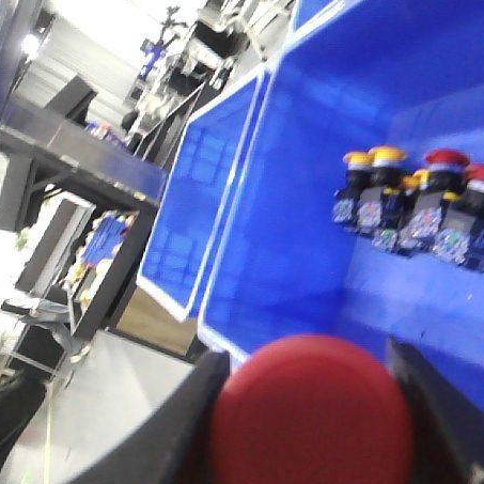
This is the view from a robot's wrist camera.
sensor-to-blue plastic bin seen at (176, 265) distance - 1.012 meters.
